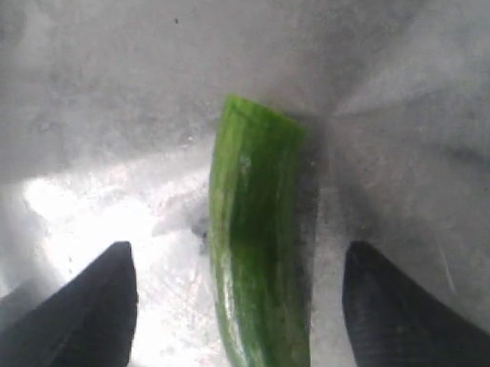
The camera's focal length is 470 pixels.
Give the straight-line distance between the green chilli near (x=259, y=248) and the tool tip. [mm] 9
